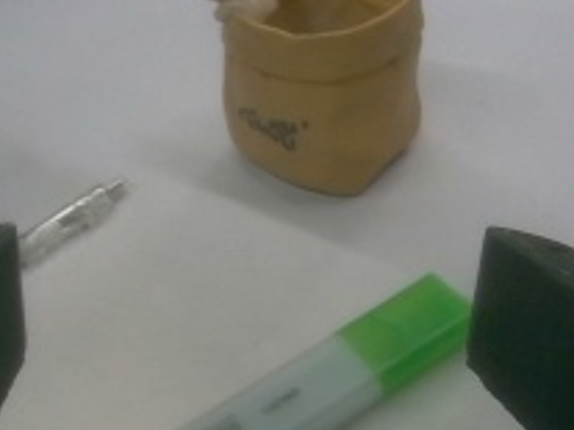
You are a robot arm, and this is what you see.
What distance is the highlighter @ 298,398 from the camera at?

7.0 inches.

please estimate depth for point 270,417

6.9 inches.

Any idea how far the highlighter @ 298,398 is from point 270,217?

3.8 inches.

